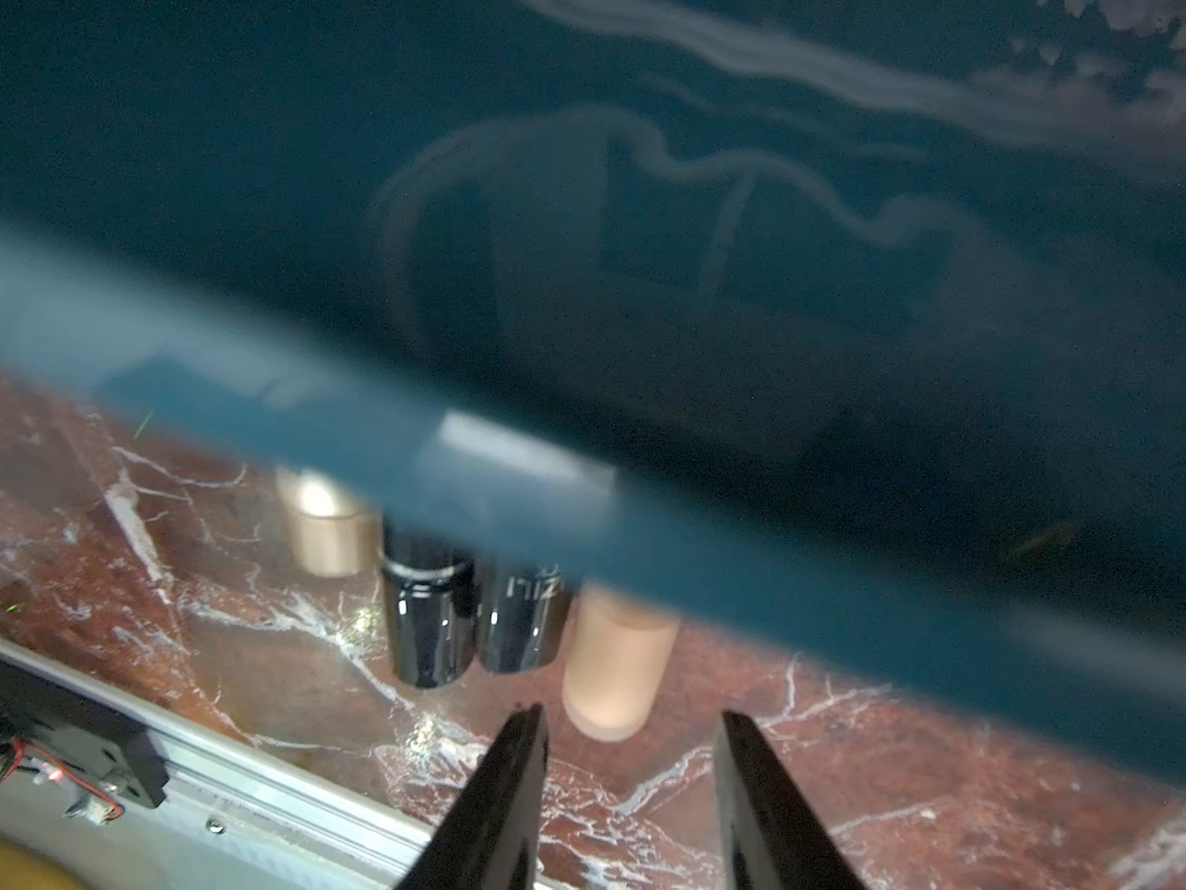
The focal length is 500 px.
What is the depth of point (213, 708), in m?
0.20
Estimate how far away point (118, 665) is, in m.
0.20
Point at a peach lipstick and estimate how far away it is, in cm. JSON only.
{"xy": [617, 670], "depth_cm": 9.8}
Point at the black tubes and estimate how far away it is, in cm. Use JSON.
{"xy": [471, 616], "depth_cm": 10.6}
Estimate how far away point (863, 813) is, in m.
0.13
